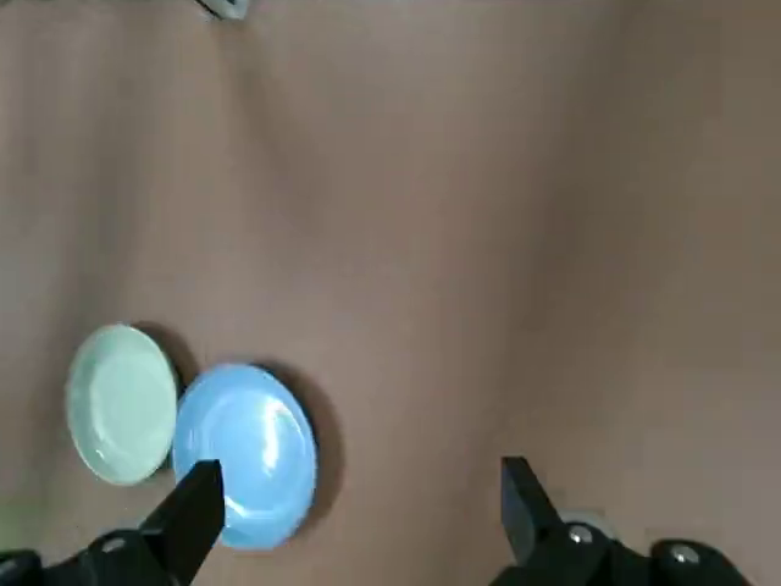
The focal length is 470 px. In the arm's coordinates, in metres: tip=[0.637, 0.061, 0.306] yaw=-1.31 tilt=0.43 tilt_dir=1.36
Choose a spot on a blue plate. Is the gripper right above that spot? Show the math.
Blue plate: pixel (239, 418)
Going straight down, the gripper lands at: (507, 375)
Offset right in the picture ~ -0.303 m
Offset up in the picture ~ -0.056 m
Picture right, in the arm's axes = (cos(yaw), sin(yaw)) = (cos(-1.31), sin(-1.31)) = (0.258, -0.966)
Picture up, in the arm's axes = (-sin(yaw), cos(yaw)) = (0.966, 0.258)
Move = offset right * picture right + offset up * picture up = -0.303 * (0.258, -0.966) + (-0.056) * (0.966, 0.258) = (-0.132, 0.278) m
New position = tip + move = (0.637, 0.061) + (-0.132, 0.278) = (0.505, 0.339) m
Length of the move = sqrt((-0.132)**2 + 0.278**2) = 0.308 m
Lined up (within 0.02 m)? 0.308 >= 0.02, so no
